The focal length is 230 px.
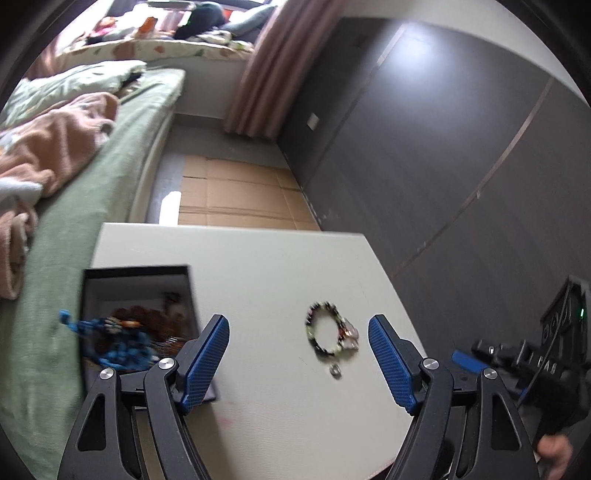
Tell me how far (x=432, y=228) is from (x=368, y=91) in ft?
2.345

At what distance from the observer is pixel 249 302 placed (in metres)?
0.254

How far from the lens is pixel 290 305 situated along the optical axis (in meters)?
0.275

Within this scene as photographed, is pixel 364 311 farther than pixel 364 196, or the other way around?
pixel 364 196

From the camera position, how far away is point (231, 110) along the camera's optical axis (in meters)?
1.251

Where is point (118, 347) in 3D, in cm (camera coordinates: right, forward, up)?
(-14.8, 13.3, -7.5)

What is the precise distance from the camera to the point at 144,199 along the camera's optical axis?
0.586 meters

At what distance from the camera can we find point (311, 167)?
1.247 meters

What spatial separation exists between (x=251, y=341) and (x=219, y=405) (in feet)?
0.254

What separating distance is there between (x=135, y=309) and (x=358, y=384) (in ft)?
0.837

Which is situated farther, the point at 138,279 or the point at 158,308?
the point at 158,308

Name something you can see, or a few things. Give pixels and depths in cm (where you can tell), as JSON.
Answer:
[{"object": "dark wall", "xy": [443, 148], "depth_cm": 57.0}, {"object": "blue braided bracelet", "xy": [115, 340]}, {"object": "white table", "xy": [259, 281], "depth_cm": 27.7}, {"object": "butterfly charm", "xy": [350, 333], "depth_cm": 27.6}, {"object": "black jewelry box", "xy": [111, 292], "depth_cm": 15.9}]

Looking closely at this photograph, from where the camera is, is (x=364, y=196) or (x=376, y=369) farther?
(x=364, y=196)

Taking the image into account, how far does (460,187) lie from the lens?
53.8 centimetres

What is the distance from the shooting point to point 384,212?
31.98 inches

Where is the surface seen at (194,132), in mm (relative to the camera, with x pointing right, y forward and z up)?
(-731, 1316, 881)

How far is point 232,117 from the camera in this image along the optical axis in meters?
1.290

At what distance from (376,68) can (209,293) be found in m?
1.167
